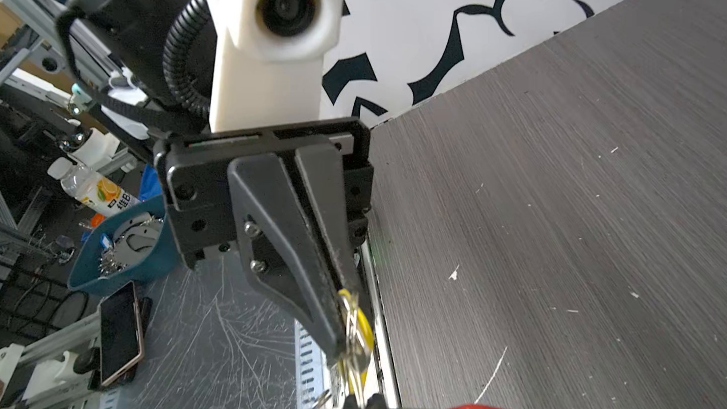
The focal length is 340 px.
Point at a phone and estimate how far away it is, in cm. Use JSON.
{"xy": [120, 313], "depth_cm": 60.6}
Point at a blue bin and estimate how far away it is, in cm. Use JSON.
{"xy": [160, 261], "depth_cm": 63.3}
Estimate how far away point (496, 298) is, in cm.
38.6
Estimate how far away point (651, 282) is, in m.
0.33
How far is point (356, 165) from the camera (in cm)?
19.3
